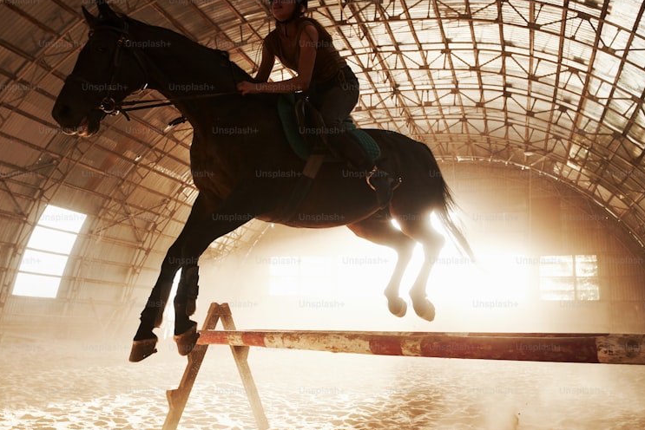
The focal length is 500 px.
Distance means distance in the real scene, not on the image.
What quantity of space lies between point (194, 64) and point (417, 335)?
270 centimetres

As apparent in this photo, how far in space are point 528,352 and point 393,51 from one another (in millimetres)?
18676

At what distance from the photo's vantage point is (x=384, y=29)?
63.0 feet

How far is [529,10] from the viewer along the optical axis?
17265 millimetres

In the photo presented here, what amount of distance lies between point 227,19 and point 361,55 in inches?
233

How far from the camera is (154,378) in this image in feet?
40.6

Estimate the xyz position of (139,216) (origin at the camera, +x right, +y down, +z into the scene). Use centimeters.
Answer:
(-925, 7, 2451)

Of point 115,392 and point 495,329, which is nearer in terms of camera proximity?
point 115,392

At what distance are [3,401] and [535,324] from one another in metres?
28.8

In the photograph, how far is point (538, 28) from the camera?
1732 cm

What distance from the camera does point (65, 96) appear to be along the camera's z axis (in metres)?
3.42

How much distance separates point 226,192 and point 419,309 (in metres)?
2.49

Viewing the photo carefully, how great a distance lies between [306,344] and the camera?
4320 millimetres

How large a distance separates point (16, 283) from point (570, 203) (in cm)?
3029

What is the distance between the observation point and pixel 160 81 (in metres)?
3.83

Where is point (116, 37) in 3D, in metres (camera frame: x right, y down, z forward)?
(-1.54, -1.33, 3.67)

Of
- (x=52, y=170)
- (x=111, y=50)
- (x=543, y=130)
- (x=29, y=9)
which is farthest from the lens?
(x=543, y=130)

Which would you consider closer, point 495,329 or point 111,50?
point 111,50

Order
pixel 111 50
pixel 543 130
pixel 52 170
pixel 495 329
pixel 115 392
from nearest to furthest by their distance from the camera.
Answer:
pixel 111 50
pixel 115 392
pixel 52 170
pixel 543 130
pixel 495 329

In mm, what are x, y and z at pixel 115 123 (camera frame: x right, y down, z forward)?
(-8459, -3744, 19919)

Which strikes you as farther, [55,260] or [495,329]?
[495,329]

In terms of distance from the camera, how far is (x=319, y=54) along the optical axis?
430 cm

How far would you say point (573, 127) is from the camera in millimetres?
23740
